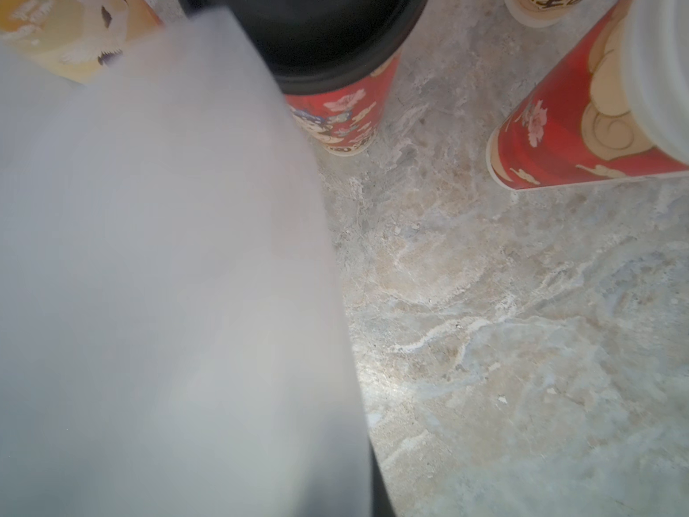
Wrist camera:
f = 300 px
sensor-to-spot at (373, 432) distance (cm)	29
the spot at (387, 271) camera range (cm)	27
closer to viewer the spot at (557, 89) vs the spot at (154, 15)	spot at (557, 89)
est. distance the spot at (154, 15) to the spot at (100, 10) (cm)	6
